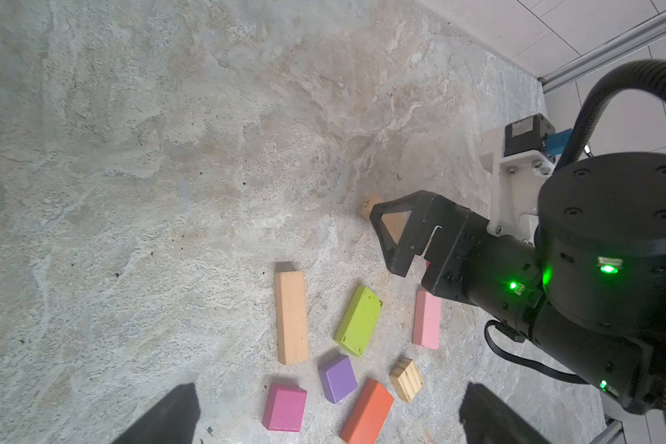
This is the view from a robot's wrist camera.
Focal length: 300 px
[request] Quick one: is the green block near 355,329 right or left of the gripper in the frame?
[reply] right
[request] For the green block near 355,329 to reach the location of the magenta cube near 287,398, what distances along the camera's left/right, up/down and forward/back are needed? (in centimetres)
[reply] 6.2 left, 3.8 down, 5.0 back
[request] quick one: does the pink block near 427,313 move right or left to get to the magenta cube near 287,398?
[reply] left
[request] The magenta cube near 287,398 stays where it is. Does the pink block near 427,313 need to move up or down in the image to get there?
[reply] down
